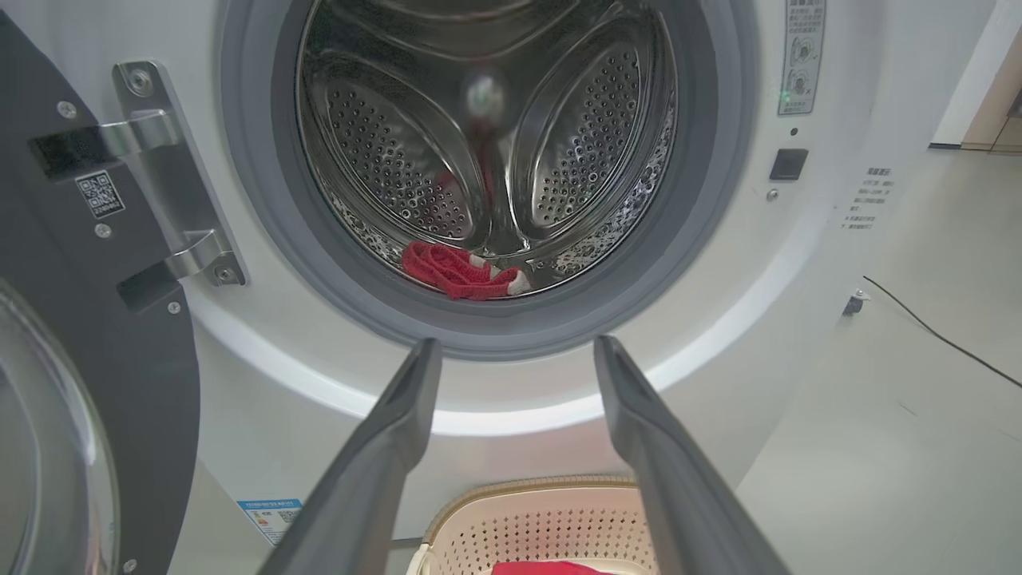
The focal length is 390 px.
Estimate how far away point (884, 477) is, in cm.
55.5
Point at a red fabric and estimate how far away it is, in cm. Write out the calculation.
Location: (434, 262)
Endpoints: (402, 256), (507, 291)
Size in the image = √((507 - 402)² + (291 - 256)²) = 111 px
Actual size ≈ 10.7 cm
Distance from the camera = focal length × actual size / size in the image = 390 × 10.7 / 111 = 37.6 cm
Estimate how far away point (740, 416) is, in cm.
37.5
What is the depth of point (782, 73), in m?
0.218
